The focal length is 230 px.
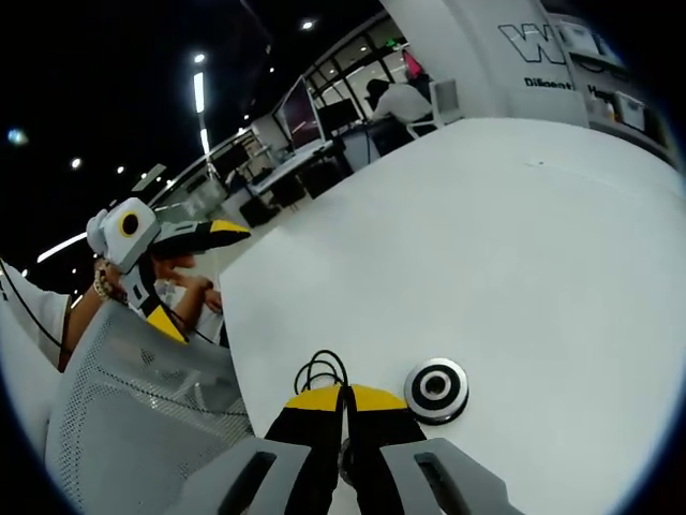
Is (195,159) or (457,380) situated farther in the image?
(195,159)

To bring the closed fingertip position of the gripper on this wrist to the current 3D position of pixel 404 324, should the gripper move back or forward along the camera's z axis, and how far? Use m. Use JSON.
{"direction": "forward", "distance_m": 0.065}

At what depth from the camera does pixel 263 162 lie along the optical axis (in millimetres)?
3585

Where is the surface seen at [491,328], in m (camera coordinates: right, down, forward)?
(0.114, 0.044, 0.148)

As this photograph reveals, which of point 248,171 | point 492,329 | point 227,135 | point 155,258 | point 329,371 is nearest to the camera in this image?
point 492,329

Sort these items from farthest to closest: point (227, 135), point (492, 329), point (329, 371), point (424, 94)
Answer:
point (227, 135)
point (424, 94)
point (329, 371)
point (492, 329)

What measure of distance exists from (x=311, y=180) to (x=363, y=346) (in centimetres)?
257.2

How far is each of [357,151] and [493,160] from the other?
173.0cm

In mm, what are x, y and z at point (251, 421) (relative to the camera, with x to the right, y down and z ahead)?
(-92, 144, 172)

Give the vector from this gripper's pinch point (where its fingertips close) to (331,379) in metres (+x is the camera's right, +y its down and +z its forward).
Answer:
(-0.016, 0.030, 0.053)

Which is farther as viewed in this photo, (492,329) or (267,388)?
(267,388)

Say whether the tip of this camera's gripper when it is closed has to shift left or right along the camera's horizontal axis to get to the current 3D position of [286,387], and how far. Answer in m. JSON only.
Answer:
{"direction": "left", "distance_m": 0.060}

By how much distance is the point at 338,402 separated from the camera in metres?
0.082

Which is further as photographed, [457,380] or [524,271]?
[524,271]

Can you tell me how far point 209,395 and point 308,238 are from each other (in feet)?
1.011

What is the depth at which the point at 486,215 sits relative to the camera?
9.74 inches

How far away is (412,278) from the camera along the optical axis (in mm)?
228

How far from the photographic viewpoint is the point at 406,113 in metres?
1.529

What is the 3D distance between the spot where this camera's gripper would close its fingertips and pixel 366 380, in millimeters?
49

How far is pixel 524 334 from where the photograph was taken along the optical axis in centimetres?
12.9

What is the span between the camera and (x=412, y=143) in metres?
0.671

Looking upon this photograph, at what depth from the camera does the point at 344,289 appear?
261 millimetres

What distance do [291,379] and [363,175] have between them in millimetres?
535

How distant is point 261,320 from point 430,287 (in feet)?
0.707

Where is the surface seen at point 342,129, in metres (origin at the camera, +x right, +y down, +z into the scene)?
(-0.040, -1.634, 2.231)

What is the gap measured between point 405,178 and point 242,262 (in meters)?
0.401

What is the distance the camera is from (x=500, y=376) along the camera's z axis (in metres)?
0.119
